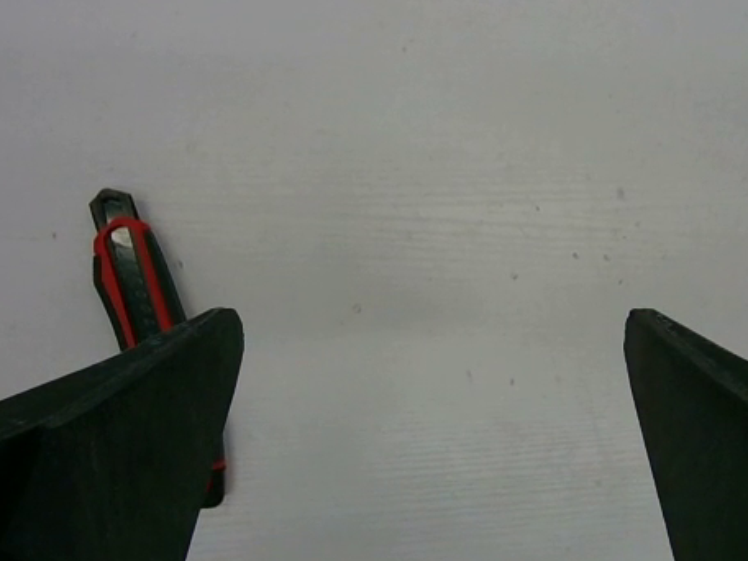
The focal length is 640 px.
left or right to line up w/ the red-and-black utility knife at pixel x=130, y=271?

left

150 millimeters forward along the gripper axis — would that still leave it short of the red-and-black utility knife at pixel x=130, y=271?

no

